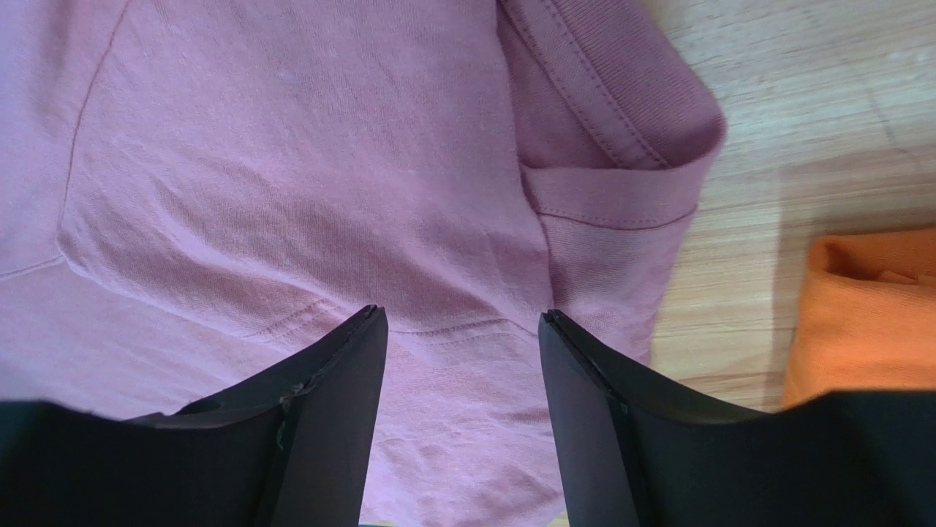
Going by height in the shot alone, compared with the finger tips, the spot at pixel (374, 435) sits lower.
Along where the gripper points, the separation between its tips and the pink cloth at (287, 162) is 2.1 in.
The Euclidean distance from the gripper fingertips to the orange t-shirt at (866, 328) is 4.5 in.
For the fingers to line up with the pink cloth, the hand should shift 2.4 in to the left.
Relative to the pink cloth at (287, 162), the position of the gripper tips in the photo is lower.
